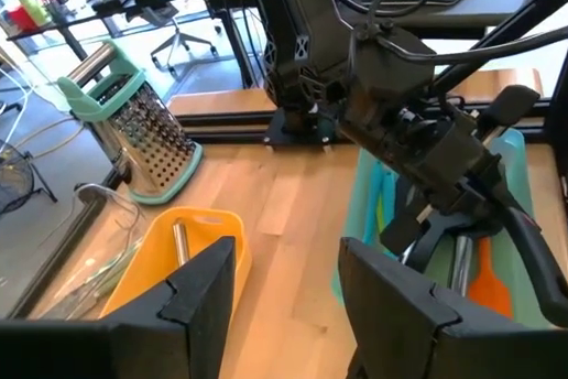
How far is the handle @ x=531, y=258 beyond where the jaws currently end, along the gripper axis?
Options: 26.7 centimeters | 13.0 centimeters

13.0 centimeters

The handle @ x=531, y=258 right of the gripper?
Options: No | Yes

Yes

